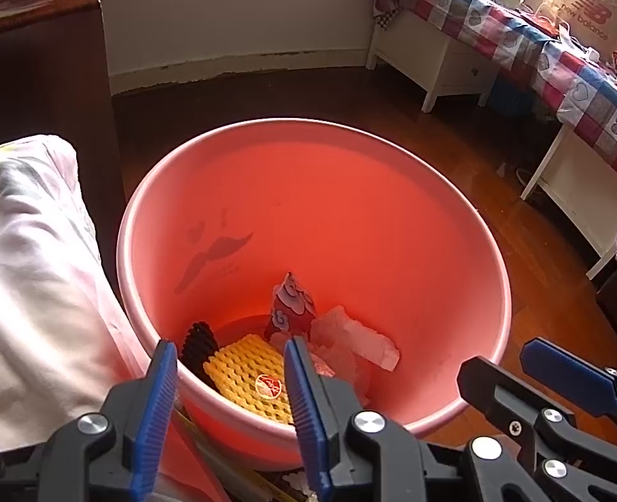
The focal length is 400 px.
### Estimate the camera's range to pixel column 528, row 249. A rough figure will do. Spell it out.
forty-two inches

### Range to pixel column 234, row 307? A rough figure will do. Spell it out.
fifteen inches

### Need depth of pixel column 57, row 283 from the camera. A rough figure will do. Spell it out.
seven inches

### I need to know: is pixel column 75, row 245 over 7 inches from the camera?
yep

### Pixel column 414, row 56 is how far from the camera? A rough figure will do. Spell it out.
fifty-five inches

